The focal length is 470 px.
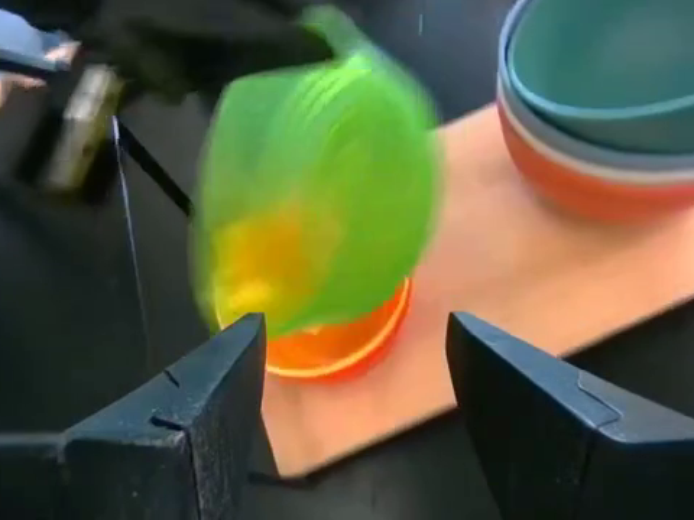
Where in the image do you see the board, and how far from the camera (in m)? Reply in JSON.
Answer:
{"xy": [500, 275], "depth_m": 0.317}

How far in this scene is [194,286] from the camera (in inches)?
16.61

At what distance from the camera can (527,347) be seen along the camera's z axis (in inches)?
3.45

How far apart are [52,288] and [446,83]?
0.45 m

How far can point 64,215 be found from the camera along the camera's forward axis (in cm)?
50.8

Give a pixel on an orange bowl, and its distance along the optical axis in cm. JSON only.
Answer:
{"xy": [340, 344], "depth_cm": 30.3}

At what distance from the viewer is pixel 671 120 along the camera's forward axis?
0.668 ft

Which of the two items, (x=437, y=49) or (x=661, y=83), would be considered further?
(x=437, y=49)

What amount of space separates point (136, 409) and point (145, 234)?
44.5 centimetres

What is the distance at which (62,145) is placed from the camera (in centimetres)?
16.2

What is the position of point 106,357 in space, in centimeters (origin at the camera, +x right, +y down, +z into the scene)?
(-21.3, 8.6, 40.3)

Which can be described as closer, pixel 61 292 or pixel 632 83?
pixel 632 83

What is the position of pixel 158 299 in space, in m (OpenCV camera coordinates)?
(-0.174, 0.036, 0.423)

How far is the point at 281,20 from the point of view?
0.16m

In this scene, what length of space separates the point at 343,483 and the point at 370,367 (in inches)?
3.29

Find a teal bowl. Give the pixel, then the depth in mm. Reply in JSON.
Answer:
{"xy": [644, 78], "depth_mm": 276}

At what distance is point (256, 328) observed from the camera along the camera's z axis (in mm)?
94

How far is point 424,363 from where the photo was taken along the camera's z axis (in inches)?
11.81

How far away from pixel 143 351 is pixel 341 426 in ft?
0.67

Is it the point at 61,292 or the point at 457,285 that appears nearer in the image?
the point at 457,285
